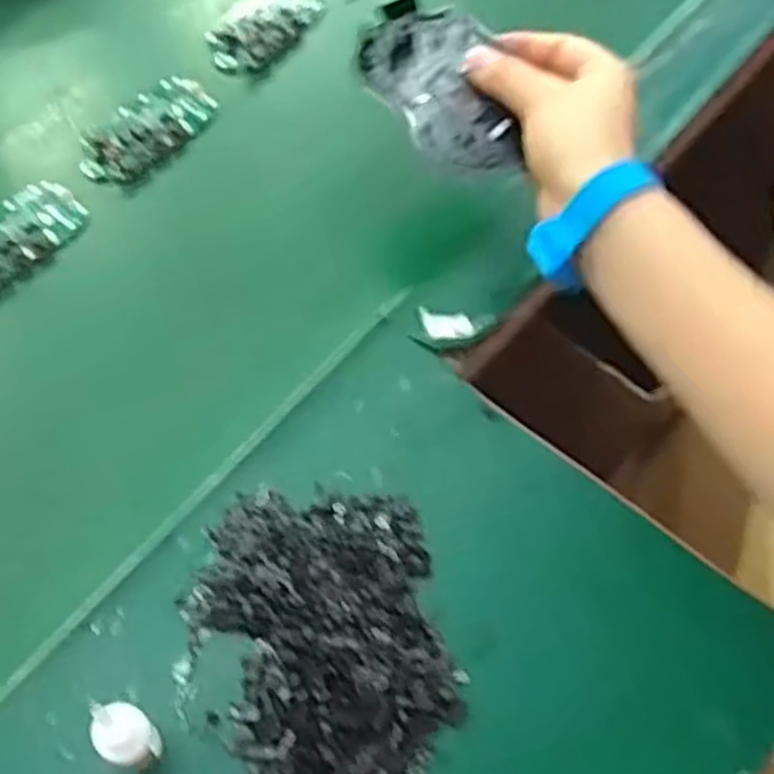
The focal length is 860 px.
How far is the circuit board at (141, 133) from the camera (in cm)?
56.8
